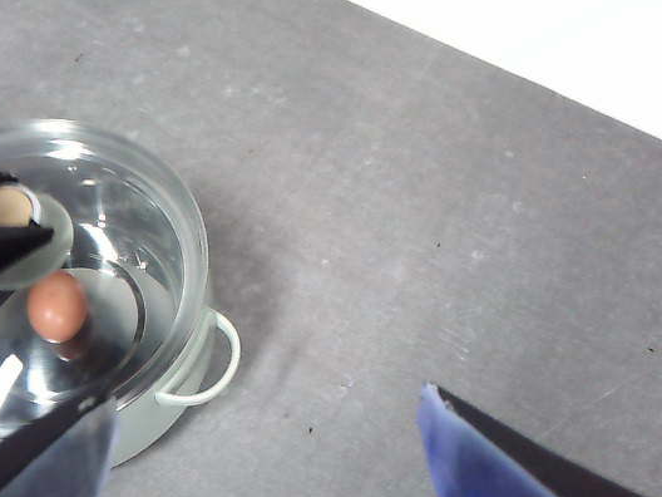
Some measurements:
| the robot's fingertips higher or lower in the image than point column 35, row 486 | higher |
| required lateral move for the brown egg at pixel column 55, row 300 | left |
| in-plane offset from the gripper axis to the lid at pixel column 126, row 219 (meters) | left 0.114; down 0.040 |
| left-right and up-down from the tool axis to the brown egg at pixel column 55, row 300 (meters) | left 0.159; down 0.090 |
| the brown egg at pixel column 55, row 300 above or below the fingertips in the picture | above |
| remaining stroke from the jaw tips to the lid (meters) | 0.324 |
